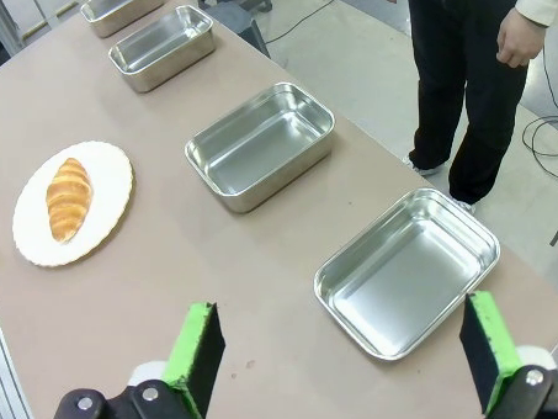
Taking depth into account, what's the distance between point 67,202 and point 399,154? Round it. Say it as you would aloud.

one hundred thirty-six centimetres

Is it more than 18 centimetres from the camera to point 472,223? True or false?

true

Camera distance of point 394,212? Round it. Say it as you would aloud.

forty-eight centimetres

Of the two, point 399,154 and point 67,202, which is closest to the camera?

point 67,202

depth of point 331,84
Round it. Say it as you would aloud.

one hundred ninety-eight centimetres

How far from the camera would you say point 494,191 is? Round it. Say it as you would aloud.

one hundred fifty centimetres

